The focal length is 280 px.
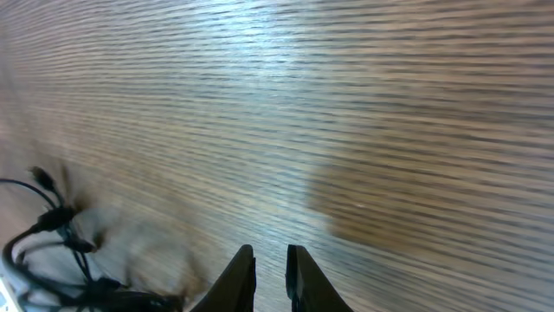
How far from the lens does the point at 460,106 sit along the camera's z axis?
0.069 metres

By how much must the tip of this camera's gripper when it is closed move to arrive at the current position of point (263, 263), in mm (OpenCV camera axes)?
(-5, 15, 34)

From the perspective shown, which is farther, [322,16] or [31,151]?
[31,151]

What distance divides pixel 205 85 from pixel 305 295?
0.083 m

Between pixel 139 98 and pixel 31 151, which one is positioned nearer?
pixel 139 98

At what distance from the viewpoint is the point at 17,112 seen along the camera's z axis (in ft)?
0.762

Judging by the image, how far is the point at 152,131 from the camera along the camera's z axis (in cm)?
14.0

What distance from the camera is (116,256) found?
0.225m

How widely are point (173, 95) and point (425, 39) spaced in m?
0.098

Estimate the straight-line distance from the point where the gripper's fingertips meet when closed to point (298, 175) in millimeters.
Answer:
30

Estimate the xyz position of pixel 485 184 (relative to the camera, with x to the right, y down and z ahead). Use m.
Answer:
(0.054, 0.007, 0.071)

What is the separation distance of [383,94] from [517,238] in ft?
0.166

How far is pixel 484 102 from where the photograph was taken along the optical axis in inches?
2.59

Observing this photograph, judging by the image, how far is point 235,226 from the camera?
131 millimetres

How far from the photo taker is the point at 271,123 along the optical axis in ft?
0.329

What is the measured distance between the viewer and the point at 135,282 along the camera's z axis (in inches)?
8.76

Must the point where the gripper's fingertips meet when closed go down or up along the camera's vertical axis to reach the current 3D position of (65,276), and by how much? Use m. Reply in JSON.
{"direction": "down", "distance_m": 0.106}

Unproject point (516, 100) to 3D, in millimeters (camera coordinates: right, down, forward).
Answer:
(55, -12, 63)

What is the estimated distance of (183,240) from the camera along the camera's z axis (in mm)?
160

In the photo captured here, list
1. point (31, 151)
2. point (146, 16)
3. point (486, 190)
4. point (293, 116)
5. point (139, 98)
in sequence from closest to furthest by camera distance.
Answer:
point (486, 190), point (293, 116), point (146, 16), point (139, 98), point (31, 151)

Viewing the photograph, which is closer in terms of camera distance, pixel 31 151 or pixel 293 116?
pixel 293 116

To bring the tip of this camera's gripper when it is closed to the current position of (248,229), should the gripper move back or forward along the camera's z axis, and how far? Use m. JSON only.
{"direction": "forward", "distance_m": 0.032}

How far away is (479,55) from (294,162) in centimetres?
6.0

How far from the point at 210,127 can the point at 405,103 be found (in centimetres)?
7.5

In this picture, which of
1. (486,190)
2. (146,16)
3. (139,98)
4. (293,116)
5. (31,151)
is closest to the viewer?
(486,190)

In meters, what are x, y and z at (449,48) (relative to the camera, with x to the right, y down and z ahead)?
(0.042, -0.025, 0.066)
